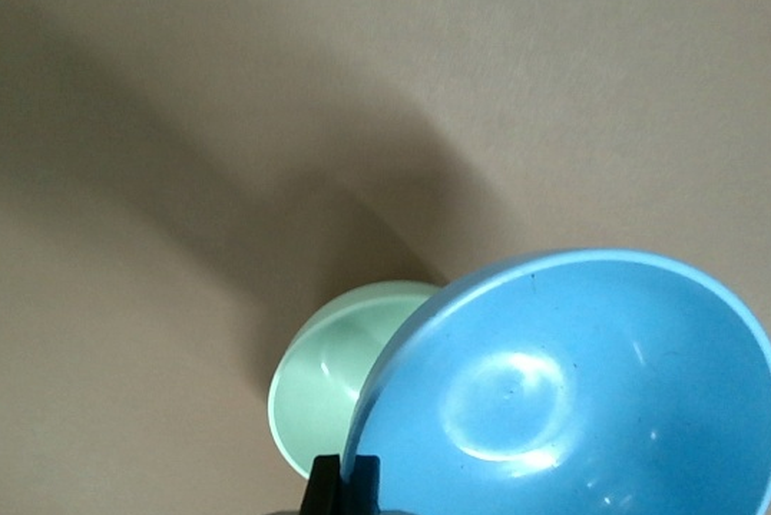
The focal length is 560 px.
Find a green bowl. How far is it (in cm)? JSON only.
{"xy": [334, 372], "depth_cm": 31.6}
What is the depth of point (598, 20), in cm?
26.4
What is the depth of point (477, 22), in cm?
26.0
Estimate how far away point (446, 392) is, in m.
0.18
